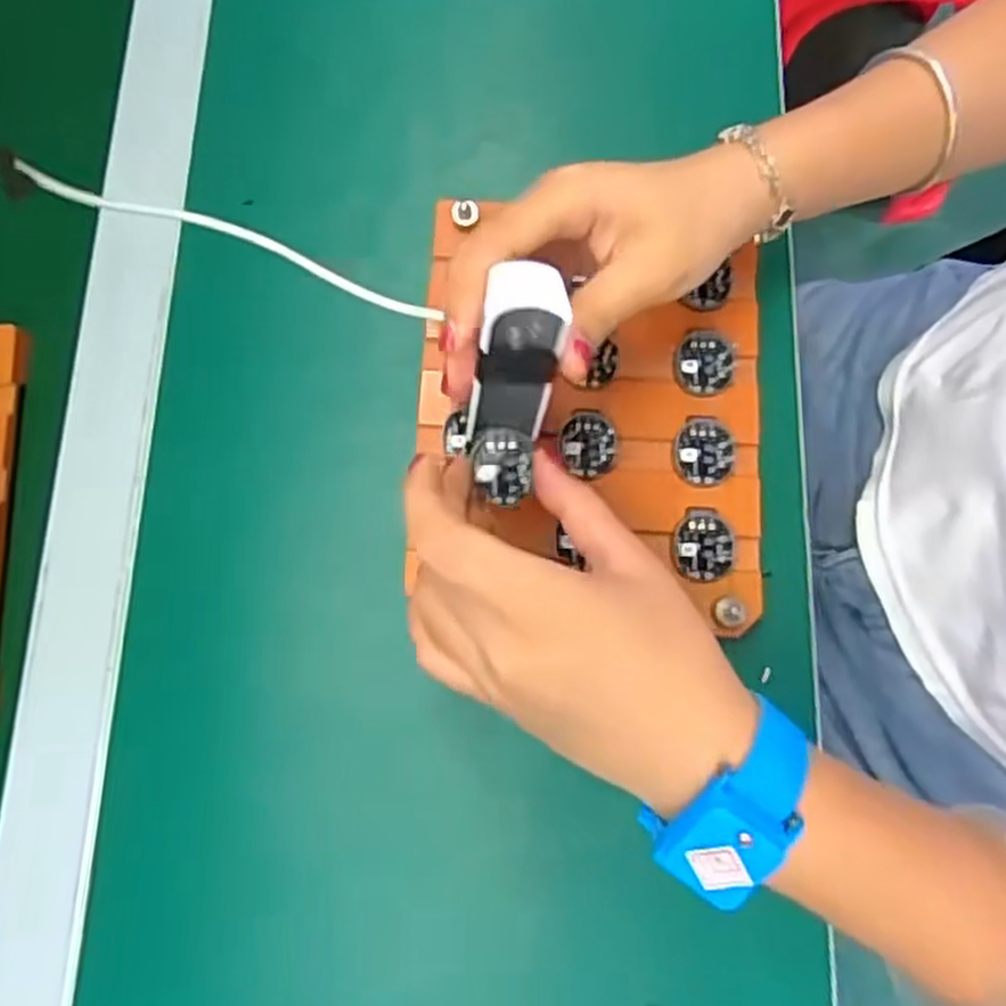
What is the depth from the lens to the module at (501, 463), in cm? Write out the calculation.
Edges: (502, 429), (502, 508)
True span across the view: about 3.0 cm
Apparent span = 508 - 429 = 79 px
Focal length: about 880 px
Depth = focal length * true span / apparent span = 880 * 3.0 / 79 = 33.4 cm
